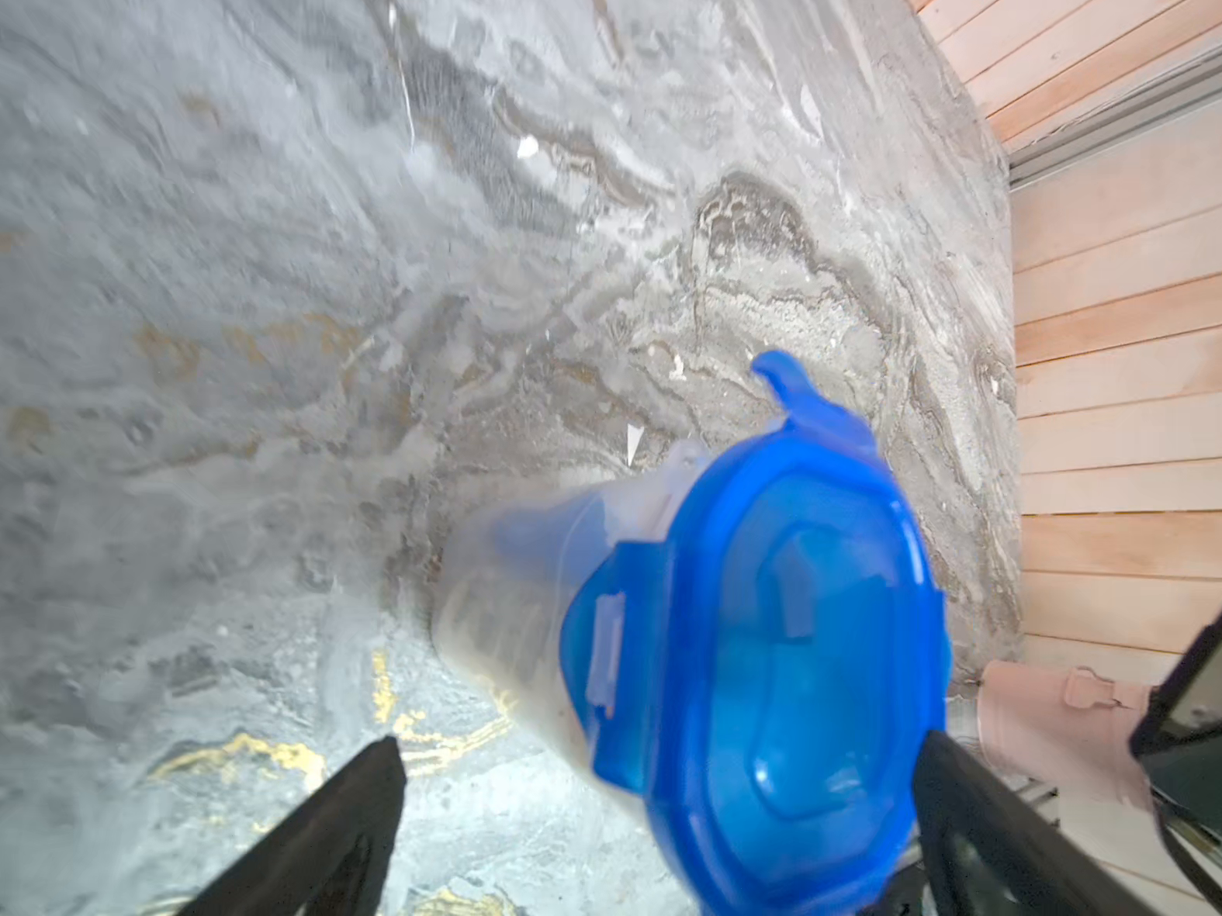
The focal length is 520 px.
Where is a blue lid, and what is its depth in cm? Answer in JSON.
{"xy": [759, 765], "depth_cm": 8.7}
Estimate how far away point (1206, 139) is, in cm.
57.3
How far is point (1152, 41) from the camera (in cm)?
56.1
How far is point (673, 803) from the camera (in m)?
0.075
